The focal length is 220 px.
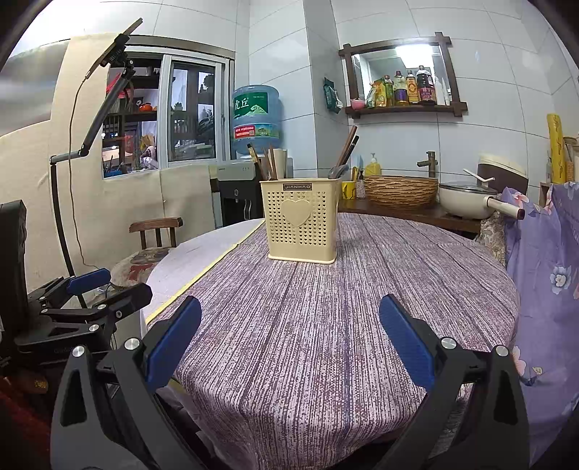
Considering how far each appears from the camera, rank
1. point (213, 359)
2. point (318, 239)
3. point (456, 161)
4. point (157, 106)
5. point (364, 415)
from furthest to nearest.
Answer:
1. point (456, 161)
2. point (157, 106)
3. point (318, 239)
4. point (213, 359)
5. point (364, 415)

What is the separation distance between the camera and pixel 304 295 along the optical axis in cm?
30.8

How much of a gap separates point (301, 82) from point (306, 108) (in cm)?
16.5

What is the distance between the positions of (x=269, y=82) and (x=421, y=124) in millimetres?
947

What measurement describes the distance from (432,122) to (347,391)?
1365mm

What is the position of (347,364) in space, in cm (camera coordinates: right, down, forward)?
(5.4, 12.3, 17.9)

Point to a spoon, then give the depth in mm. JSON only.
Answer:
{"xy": [337, 171], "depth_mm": 394}

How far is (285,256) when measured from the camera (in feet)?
1.435

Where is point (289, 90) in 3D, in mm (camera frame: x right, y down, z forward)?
(-5, -807, 1077)

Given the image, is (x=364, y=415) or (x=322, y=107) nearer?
(x=364, y=415)

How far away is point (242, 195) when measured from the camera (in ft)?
3.590

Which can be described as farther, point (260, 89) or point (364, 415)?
point (260, 89)

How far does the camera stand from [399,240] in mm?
505

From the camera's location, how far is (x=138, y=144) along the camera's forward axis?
3.207 ft

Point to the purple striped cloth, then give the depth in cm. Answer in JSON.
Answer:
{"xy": [326, 307], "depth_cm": 27.5}

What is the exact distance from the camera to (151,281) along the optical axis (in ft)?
1.152

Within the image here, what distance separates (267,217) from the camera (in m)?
0.424

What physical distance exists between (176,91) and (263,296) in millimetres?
1276

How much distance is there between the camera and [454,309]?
0.225 meters
